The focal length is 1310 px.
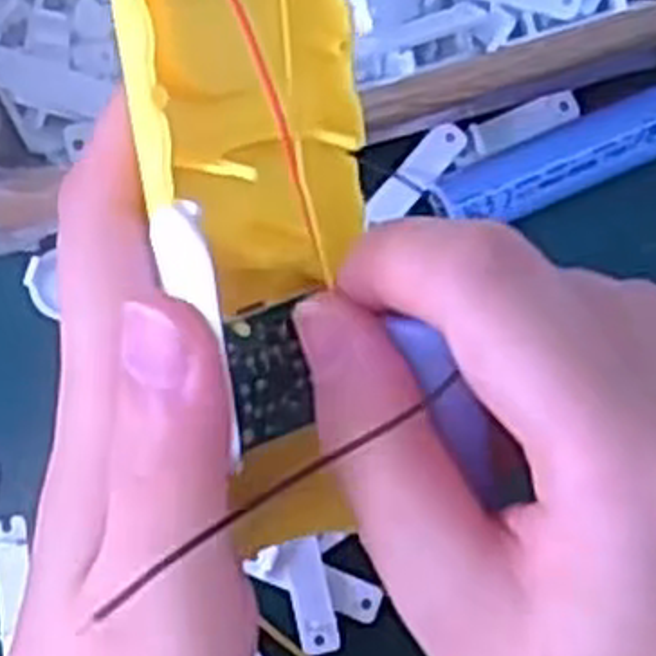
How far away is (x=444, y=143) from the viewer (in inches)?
13.80

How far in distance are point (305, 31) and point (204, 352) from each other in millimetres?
69

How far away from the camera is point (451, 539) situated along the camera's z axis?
213 mm

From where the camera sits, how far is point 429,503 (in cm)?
21.4

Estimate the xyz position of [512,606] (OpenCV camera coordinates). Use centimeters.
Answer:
(2.9, 4.3, 21.0)

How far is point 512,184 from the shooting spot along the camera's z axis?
0.341 m

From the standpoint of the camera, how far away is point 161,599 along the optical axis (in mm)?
204

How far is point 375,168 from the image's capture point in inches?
13.83

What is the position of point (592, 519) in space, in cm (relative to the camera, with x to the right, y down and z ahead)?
(3.8, 2.8, 19.5)

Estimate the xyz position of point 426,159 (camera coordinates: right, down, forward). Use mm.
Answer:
(26, -45, 350)

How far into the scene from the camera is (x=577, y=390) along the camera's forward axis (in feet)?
0.626

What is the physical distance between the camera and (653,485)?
0.189 metres

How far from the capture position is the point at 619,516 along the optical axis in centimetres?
19.2

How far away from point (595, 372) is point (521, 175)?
15.7 centimetres
